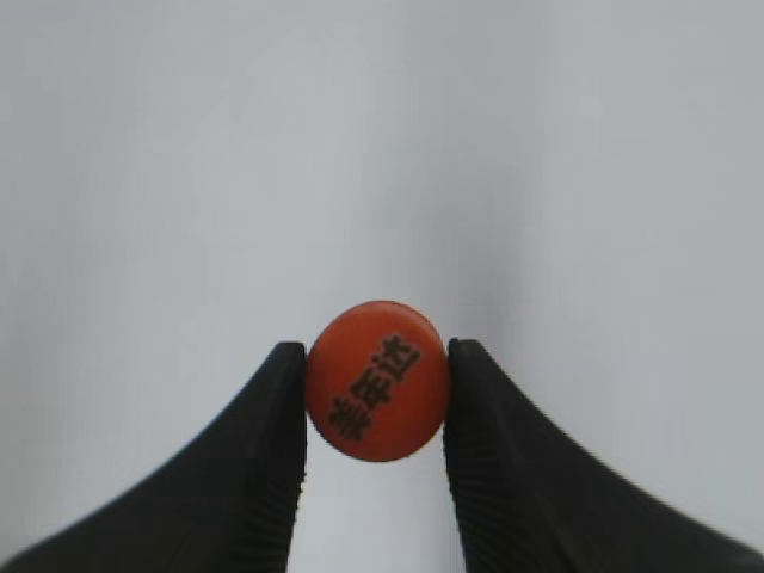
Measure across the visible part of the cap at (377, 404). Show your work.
Real span ~ 3.1 cm
Opposite edges: (377, 301), (377, 462)
Span in the image = 462 - 301 = 161 px
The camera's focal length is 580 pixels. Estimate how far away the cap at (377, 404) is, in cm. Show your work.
Distance from the camera = focal length * real span / span in the image = 580 * 3.1 / 161 = 11.2 cm
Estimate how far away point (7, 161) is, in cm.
45.1
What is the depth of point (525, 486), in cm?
7.1
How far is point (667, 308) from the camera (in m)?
0.439
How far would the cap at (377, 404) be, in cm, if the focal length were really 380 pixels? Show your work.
Distance from the camera = focal length * real span / span in the image = 380 * 3.1 / 161 = 7.3 cm
